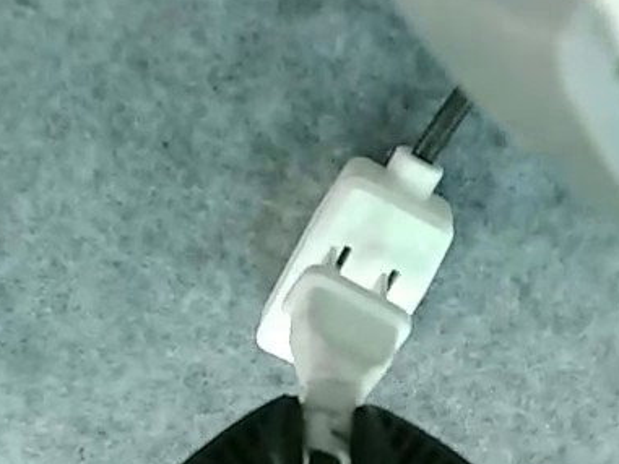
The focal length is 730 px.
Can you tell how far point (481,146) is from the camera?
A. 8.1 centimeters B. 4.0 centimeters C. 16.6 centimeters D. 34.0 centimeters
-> C
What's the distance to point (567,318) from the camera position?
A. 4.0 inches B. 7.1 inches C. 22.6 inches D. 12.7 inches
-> B
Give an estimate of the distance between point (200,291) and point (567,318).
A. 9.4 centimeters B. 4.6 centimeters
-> A
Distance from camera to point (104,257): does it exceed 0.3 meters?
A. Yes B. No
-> B
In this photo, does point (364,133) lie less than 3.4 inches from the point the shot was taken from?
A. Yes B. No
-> B
